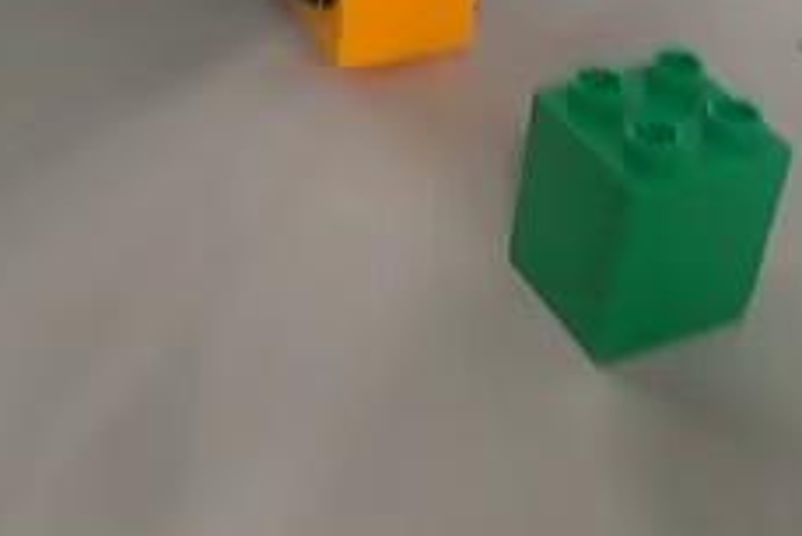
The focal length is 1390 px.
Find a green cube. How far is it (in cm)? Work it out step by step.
Position in the image: (656, 173)
Endpoints: (624, 357), (675, 49)
Size in the image = sqrt((675 - 624)^2 + (357 - 49)^2) = 312 px
Real size ≈ 5.3 cm
Depth = focal length * real size / size in the image = 1390 * 5.3 / 312 = 23.6 cm
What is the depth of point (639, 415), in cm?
22.9
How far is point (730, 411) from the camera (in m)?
0.230
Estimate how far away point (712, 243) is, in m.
0.229
